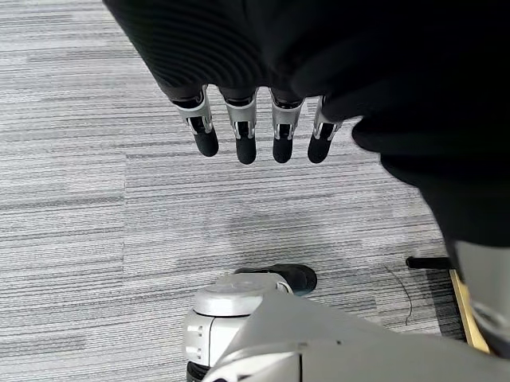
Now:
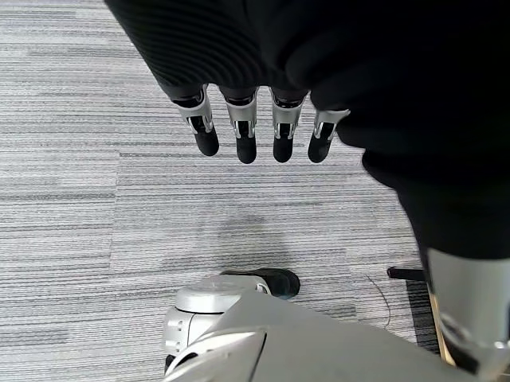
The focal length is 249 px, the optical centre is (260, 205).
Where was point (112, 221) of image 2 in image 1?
[123, 224]
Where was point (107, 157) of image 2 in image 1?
[113, 160]
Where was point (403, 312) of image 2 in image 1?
[425, 302]
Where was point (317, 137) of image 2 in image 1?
on the gripper
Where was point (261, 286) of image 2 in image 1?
[282, 285]
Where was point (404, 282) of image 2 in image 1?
[424, 271]
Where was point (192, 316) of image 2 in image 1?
[212, 320]
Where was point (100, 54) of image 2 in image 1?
[99, 56]
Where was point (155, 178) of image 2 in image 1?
[164, 178]
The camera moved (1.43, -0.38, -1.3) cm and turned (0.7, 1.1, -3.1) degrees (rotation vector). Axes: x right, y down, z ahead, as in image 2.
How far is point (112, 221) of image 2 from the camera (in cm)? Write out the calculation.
Same point in image 1: (123, 224)
Lens distortion: small
With the camera's turn undone = (123, 224) rotated by (-0.7, -1.1, 3.1) degrees = (116, 220)
Disparity in x = 116 - 112 = 4 px, too small to triangulate
Estimated depth ~ 53.3 cm
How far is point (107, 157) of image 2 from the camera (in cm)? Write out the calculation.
Same point in image 1: (113, 160)
Lens distortion: small
With the camera's turn undone = (113, 160) rotated by (-0.7, -1.1, 3.1) degrees = (109, 155)
Disparity in x = 109 - 107 = 2 px, too small to triangulate
Estimated depth ~ 56.7 cm
